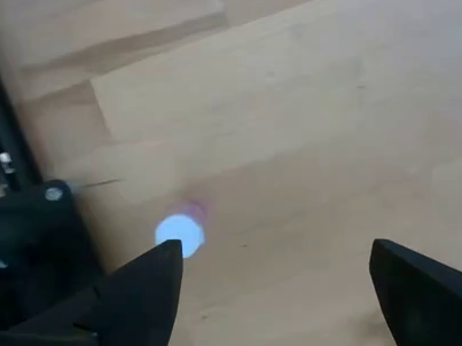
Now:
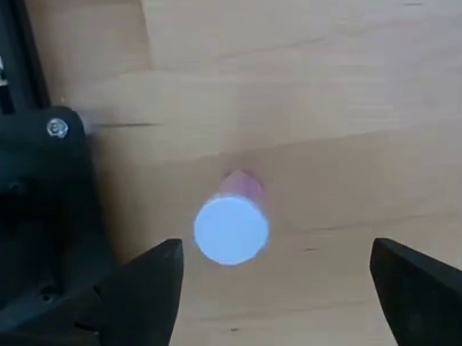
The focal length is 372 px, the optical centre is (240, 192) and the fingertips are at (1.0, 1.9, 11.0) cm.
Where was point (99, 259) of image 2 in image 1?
[94, 278]
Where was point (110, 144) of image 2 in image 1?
[91, 199]
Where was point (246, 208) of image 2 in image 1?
[188, 225]
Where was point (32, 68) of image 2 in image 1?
[27, 157]
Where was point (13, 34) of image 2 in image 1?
[11, 137]
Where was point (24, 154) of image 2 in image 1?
[32, 216]
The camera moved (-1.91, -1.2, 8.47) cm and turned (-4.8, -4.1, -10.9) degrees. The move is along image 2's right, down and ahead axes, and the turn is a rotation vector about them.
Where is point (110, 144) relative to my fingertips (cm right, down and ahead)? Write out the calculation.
Match in image 1: (91, 199)
Lens distortion: small, but the parallax is too slight for a reliable depth
Estimated depth ~ 19.6 cm
Right of the camera = (x - centre x) * depth / focal length = (110 - 240) * 19.6 / 372 = -6.8 cm
Down from the camera = (y - centre y) * depth / focal length = (144 - 192) * 19.6 / 372 = -2.5 cm
From the fingertips = (right, down, depth) - fingertips = (-6.8, -2.5, 19.6) - (1.0, 1.9, 11.0) = (-7.8, -4.4, 8.6) cm
Would closing now pinch that exact spot? no
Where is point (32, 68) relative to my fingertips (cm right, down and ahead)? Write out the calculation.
Match in image 1: (27, 157)
Lens distortion: small
Corrected for the turn = (27, 157) rotated by (4.8, 4.1, 10.9) degrees = (71, 91)
Shift in x = 71 - 32 = 39 px
Pixels from centre = 71 - 240 = -169 px
Depth = (focal length * move right - pixels from centre * move ahead) / shift = (372 * (-1.91) - (-169) * 8.47) / 39 = (-710.52 - (-1431.43)) / 39 = 720.91 / 39 = 18.5 cm
Right of the camera = (x - centre x) * depth / focal length = (32 - 240) * 18.5 / 372 = -10.3 cm
Down from the camera = (y - centre y) * depth / focal length = (68 - 192) * 18.5 / 372 = -6.2 cm
From the fingertips = (right, down, depth) - fingertips = (-10.3, -6.2, 18.5) - (1.0, 1.9, 11.0) = (-11.3, -8.1, 7.5) cm
Would closing now pinch that exact spot? no
